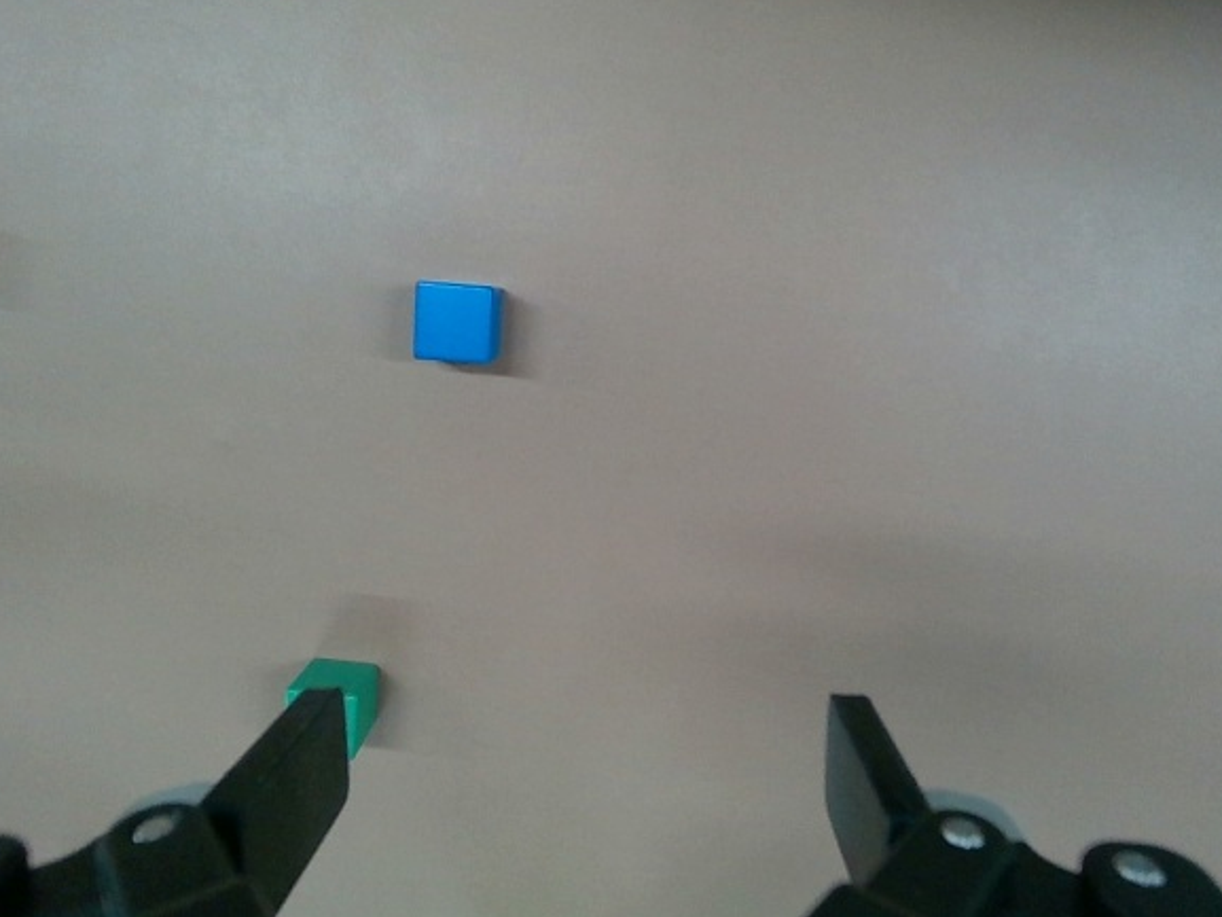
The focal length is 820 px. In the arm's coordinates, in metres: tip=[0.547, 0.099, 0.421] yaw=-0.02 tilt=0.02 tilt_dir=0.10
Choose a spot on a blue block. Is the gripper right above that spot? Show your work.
Blue block: at (458, 316)
Going straight down, the gripper lands at: (614, 432)
Offset right in the image ≈ -0.098 m
Offset up in the image ≈ 0.084 m
Image right, in the arm's axes = (cos(yaw), sin(yaw)) = (cos(-0.02), sin(-0.02)) = (1.000, -0.020)
Image up, in the arm's axes = (-sin(yaw), cos(yaw)) = (0.020, 1.000)
Move = offset right * image right + offset up * image up = -0.098 * (1.000, -0.020) + 0.084 * (0.020, 1.000) = (-0.096, 0.086) m
New position = tip + move = (0.547, 0.099) + (-0.096, 0.086) = (0.451, 0.185) m
Distance to move = sqrt((-0.096)^2 + 0.086^2) = 0.129 m
Lined up (within 0.02 m)? 0.129 >= 0.02, so no
